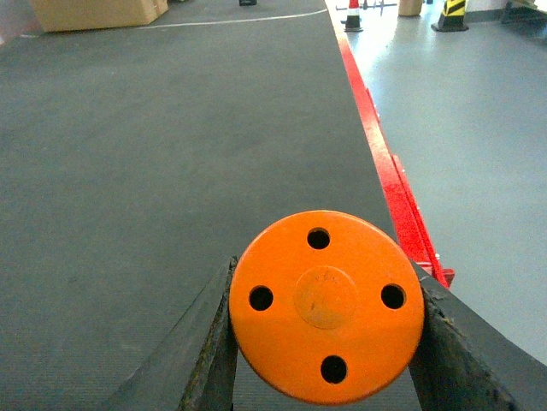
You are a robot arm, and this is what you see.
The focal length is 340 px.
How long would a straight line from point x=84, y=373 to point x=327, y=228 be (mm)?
331 mm.
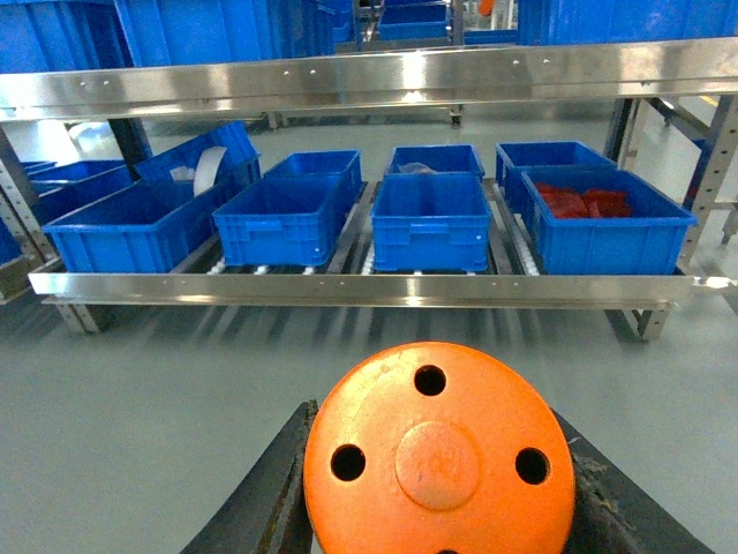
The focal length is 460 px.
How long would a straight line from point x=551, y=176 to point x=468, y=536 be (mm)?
1662 mm.
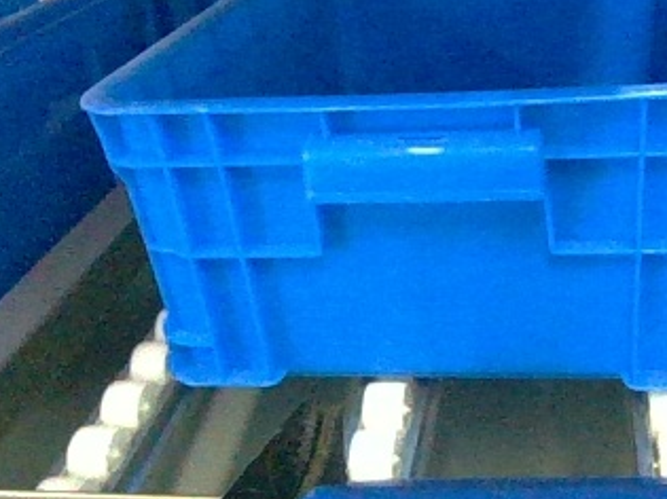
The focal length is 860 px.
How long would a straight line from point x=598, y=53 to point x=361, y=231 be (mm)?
440 mm.
